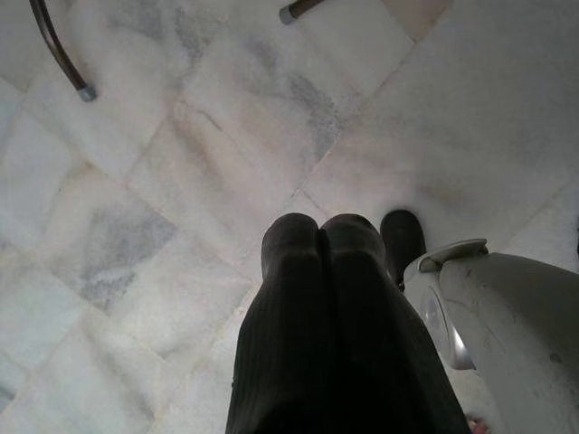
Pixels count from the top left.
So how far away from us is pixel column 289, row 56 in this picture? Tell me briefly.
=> Maybe 61.6 centimeters.
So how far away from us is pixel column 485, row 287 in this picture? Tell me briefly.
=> Maybe 20.4 centimeters.
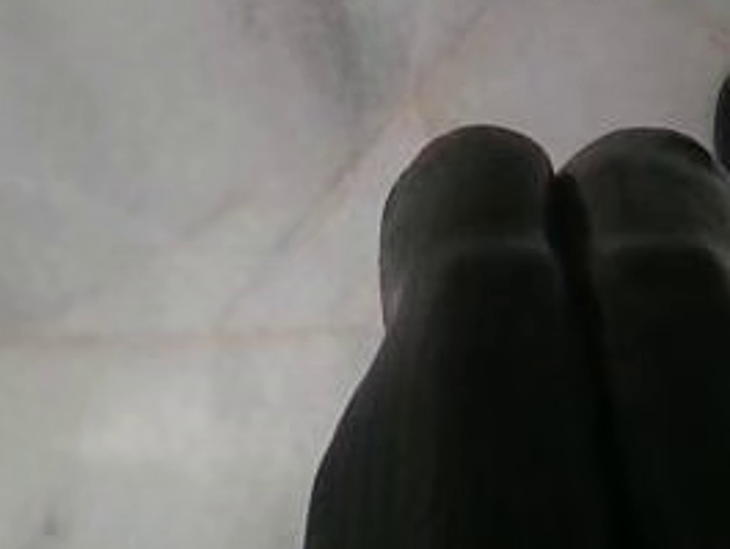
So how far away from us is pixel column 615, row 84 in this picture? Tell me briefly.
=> Maybe 60.4 centimeters.
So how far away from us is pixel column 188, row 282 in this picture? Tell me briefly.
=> Maybe 69.8 centimeters.
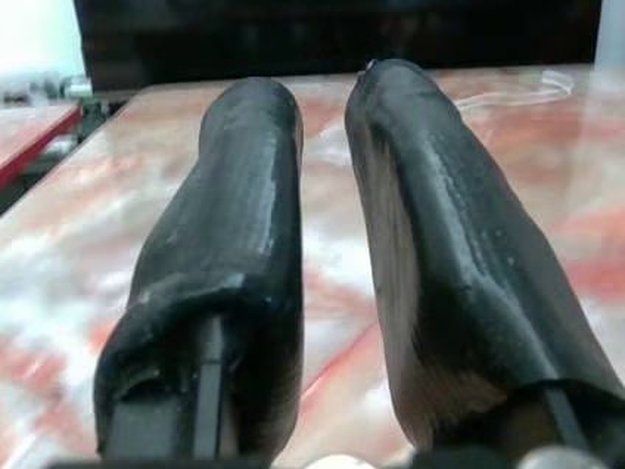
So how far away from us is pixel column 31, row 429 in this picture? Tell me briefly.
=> Maybe 28.9 centimeters.
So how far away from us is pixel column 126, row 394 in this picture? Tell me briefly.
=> Maybe 7.2 centimeters.
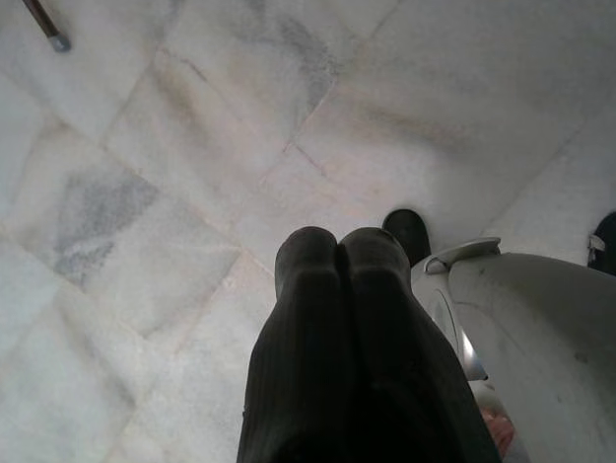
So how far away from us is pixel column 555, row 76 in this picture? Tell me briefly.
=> Maybe 56.3 centimeters.
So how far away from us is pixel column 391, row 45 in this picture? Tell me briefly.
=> Maybe 59.4 centimeters.
